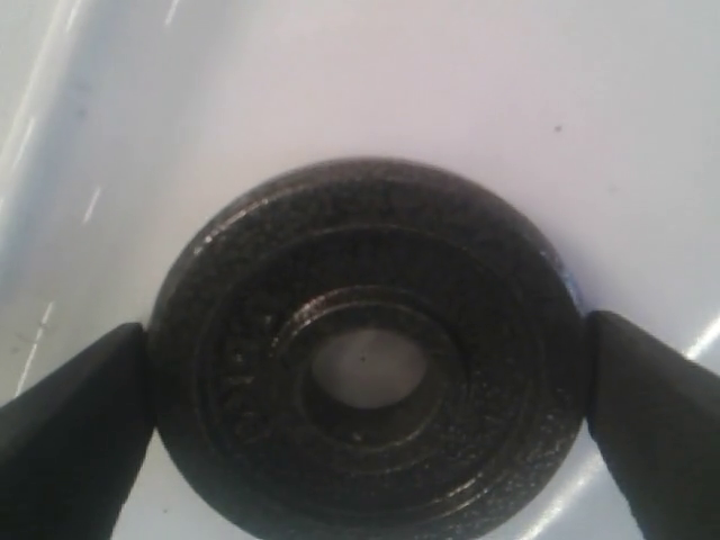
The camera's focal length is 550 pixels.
**distance camera the point at [713, 334]**
around 12.3 centimetres

**From the point at [614, 293], how far is the point at [713, 334]?**
around 2.5 centimetres

**what is distance of the point at [161, 172] to the camera**
around 10.9 centimetres

**How far apart, point to point, are the point at [146, 180] and the point at [567, 224]?**
around 8.5 centimetres

**How far does the point at [146, 180] lie from the point of view of this shot?**
around 11.0 centimetres

**Give me the depth of the point at [614, 293].**
around 11.9 centimetres

**Checking: how far is the point at [567, 224] from my camera right now?**
around 11.5 centimetres

